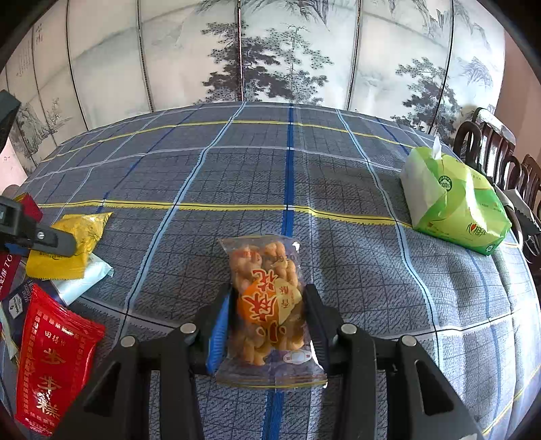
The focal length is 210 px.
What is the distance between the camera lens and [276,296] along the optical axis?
0.339 feet

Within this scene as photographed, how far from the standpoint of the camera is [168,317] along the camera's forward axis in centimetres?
11.4

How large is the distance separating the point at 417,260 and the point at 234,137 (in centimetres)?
27.0

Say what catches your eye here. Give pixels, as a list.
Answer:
- red pouch (51,366)
- green tissue pack (456,206)

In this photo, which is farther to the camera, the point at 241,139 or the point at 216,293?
the point at 241,139

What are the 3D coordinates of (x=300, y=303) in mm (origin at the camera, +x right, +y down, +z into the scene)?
(18, 36, 104)

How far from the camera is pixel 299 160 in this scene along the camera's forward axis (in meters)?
0.228

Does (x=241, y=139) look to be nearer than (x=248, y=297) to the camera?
No

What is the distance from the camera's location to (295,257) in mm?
127

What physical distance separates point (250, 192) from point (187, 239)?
7.2 centimetres

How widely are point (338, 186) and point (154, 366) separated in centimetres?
20.7

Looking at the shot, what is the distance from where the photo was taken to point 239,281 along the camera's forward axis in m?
0.113

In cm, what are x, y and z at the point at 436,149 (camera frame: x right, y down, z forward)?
(16.2, -8.0, 13.6)

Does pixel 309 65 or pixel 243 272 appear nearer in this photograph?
pixel 243 272

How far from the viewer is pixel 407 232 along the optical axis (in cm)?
15.9

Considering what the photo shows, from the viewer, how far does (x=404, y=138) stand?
1.063 feet

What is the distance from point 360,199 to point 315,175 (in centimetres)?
5.4

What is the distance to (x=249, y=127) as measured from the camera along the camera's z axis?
0.972ft
